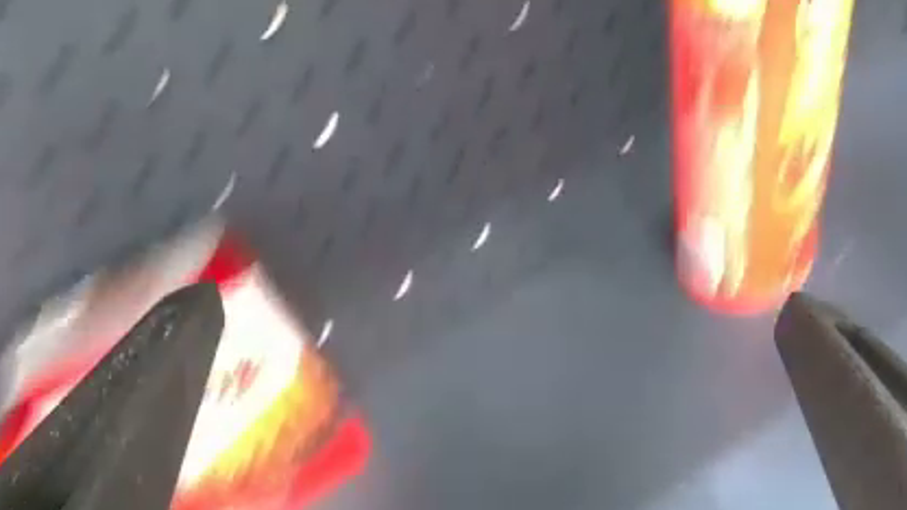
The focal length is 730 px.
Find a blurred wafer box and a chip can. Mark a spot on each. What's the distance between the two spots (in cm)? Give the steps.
Blurred wafer box: pixel (236, 419), depth ≈ 30.9 cm
Chip can: pixel (751, 116), depth ≈ 28.6 cm
Gap in the image plane ≈ 24.1 cm
Depth gap = 30.9 − 28.6 = 2.3 cm
Total distance = √(gap in the image plane² + depth gap²) = √(24.1² + 2.3²) = 24.2 cm
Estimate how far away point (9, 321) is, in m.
0.290
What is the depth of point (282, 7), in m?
0.277
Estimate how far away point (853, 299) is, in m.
0.361
